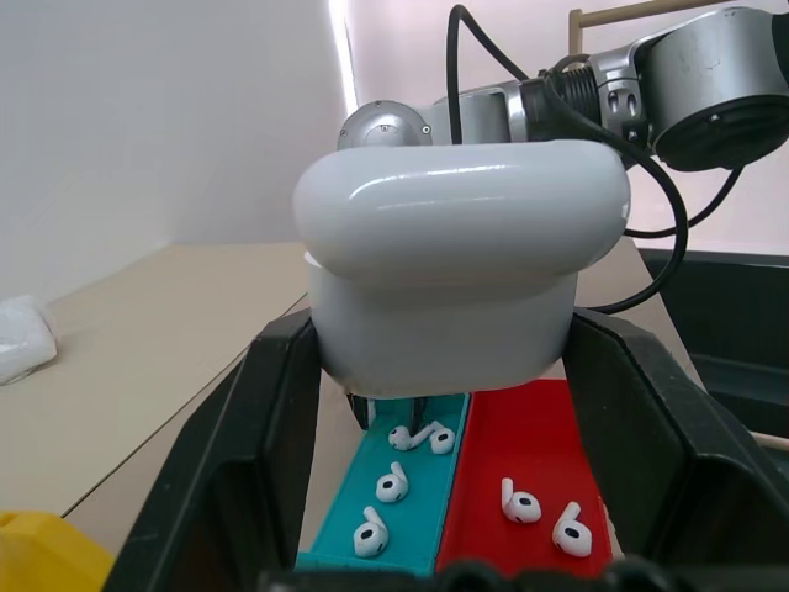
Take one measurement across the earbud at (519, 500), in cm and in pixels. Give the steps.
Physical size ≈ 1.8 cm
Edge pixels: (502, 500), (538, 500)
Size in the image = 538 − 502 = 36 px
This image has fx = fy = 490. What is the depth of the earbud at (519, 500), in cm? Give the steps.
Distance = focal length × physical size ÷ size in the image = 490 × 1.8 ÷ 36 = 24.5 cm
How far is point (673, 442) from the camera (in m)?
0.061
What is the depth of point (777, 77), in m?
0.225
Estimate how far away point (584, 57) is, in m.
0.273
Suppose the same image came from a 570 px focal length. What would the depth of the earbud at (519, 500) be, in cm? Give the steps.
Distance = focal length × physical size ÷ size in the image = 570 × 1.8 ÷ 36 = 28.5 cm
